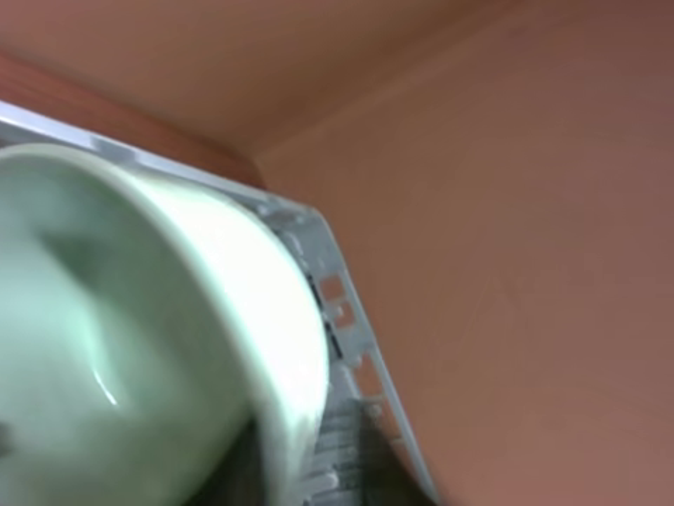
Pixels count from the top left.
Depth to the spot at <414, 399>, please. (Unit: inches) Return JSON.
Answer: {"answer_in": 23.9}
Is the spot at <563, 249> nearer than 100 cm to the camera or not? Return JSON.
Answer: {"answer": true}
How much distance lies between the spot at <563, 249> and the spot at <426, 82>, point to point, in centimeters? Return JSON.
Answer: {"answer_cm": 26.6}
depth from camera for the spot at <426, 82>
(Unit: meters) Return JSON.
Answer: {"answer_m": 0.588}
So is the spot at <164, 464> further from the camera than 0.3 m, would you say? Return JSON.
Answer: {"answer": false}
